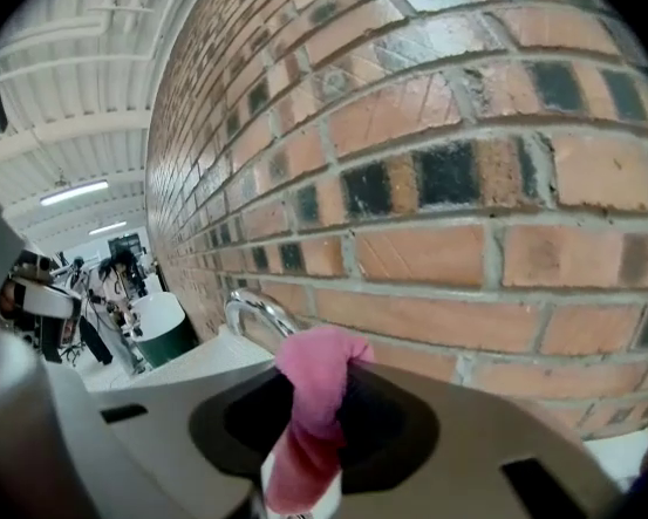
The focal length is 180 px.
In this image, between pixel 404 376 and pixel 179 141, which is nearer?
pixel 404 376

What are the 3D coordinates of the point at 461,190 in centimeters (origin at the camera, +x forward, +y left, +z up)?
(10.8, -10.1, 5.2)

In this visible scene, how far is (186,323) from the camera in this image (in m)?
1.44

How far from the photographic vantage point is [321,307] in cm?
22.8

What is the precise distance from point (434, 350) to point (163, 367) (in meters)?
0.67

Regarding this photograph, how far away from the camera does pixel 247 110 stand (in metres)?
0.21

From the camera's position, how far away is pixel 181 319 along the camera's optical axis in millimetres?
1397

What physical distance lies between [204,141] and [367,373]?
1.667ft

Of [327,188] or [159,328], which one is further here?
[159,328]

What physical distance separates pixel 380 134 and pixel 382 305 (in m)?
0.16

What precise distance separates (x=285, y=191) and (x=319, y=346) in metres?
0.19

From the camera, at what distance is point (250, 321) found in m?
0.40

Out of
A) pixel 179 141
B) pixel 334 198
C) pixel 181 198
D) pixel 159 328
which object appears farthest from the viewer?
pixel 159 328

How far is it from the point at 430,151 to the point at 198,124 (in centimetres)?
51.6

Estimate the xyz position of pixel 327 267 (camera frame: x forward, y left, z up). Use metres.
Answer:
(0.204, -0.004, -0.009)

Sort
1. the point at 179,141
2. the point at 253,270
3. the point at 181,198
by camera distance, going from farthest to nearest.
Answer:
the point at 181,198
the point at 179,141
the point at 253,270

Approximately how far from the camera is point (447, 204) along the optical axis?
117 mm

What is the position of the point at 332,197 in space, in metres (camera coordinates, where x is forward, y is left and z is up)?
(0.175, -0.009, 0.063)

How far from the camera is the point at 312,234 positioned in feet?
0.67

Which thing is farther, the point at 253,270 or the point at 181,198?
the point at 181,198

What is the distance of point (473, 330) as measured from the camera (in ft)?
0.40

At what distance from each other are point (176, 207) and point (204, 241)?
376 mm

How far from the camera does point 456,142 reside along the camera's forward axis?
0.10 meters
